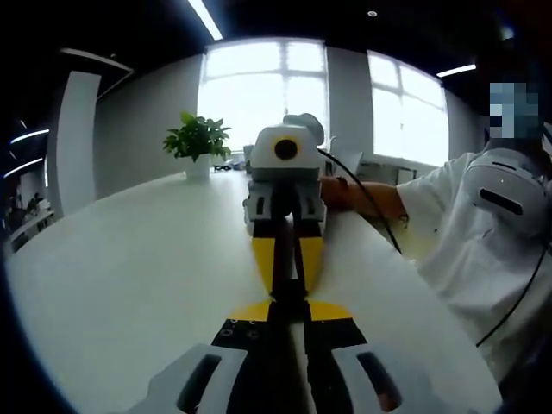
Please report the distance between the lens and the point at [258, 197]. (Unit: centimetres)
19.0 centimetres or so.
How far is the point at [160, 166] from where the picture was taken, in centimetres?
About 201.5 centimetres from the camera.
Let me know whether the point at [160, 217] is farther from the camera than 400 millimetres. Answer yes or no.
no
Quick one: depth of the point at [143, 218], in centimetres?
30.3 centimetres.
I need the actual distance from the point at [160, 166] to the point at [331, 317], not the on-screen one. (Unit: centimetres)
Roughly 268.4 centimetres.
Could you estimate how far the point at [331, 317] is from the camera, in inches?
Estimated at 3.3 inches.
